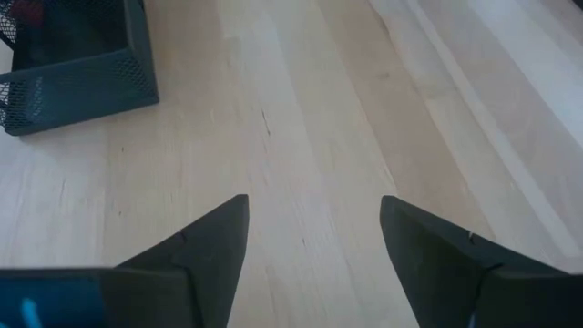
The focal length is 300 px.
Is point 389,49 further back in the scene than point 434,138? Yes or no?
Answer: Yes
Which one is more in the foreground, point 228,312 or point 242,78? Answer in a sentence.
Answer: Looking at point 228,312 and point 242,78, what sits nearer the lens is point 228,312.
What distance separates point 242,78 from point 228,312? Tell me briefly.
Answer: Straight-line distance, point 242,78 to point 228,312: 19.0 centimeters.
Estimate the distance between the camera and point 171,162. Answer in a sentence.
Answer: The depth of point 171,162 is 20.3 centimeters.
